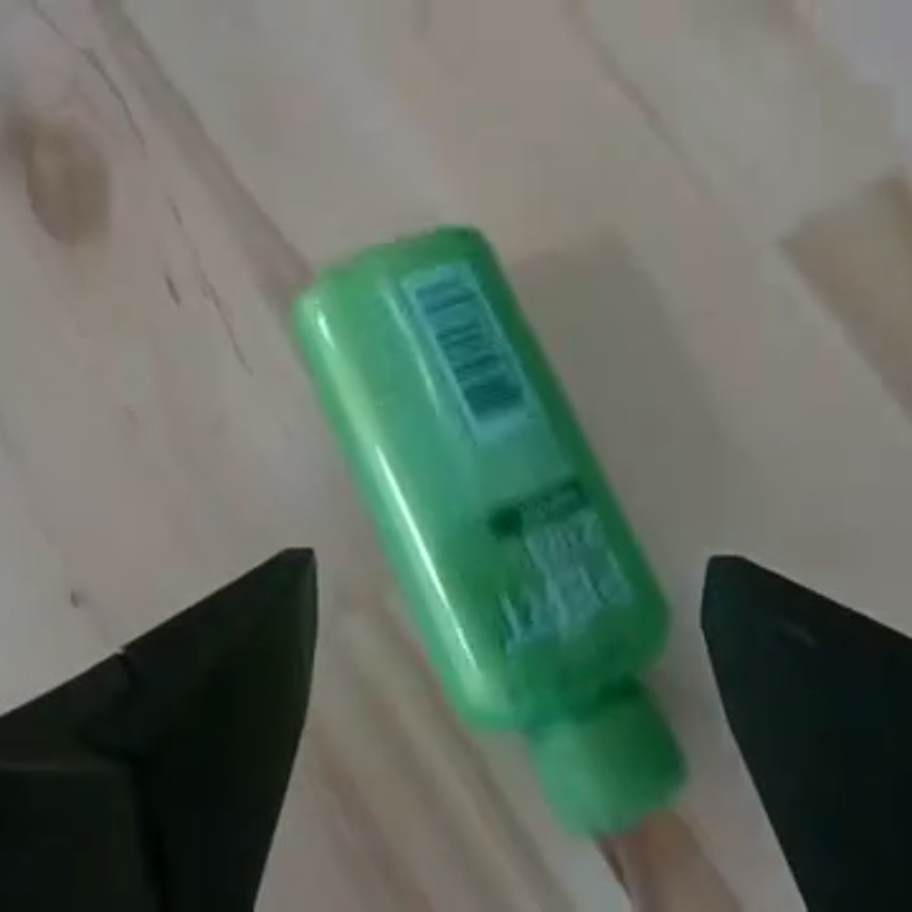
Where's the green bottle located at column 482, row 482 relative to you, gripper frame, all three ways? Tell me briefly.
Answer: Estimate: 0.4 cm to the left, 1.1 cm up and 1.8 cm forward.
